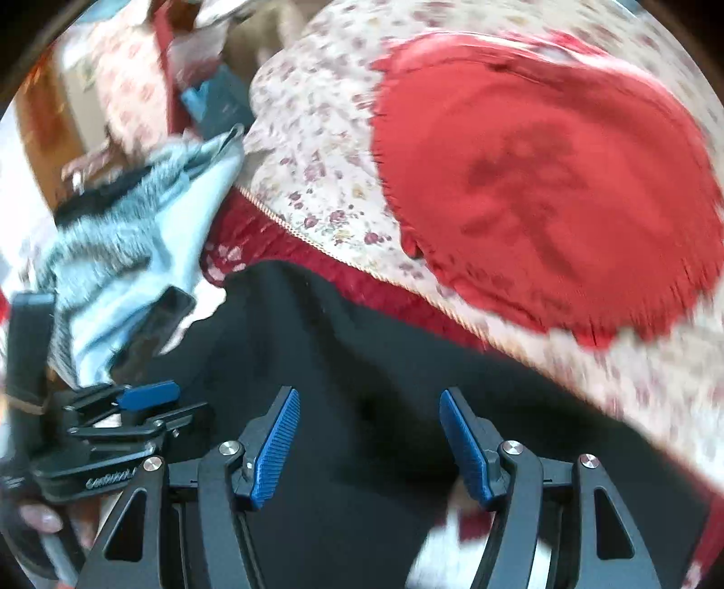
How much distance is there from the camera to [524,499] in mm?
51

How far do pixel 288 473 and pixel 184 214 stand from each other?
387 millimetres

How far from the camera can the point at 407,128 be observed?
0.719ft

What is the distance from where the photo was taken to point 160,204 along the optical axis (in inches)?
12.81

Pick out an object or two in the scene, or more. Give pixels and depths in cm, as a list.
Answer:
- black pants (362, 353): 17.3 cm

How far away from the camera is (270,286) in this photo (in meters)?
0.239

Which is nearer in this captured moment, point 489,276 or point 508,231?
point 508,231

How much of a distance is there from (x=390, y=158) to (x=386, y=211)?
0.145 metres

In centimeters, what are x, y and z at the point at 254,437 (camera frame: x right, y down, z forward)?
(-3.6, 3.8, 8.1)

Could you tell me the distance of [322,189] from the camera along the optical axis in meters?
0.448

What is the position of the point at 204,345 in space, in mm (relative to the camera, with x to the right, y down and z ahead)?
(-146, 22, 225)

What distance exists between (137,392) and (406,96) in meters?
0.351

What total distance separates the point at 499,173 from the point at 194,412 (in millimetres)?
287

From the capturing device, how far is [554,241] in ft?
0.601

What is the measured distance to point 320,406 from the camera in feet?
0.581

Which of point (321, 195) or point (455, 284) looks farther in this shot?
point (321, 195)

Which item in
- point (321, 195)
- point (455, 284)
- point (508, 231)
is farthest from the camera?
point (321, 195)

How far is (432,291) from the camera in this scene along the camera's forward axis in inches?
12.09
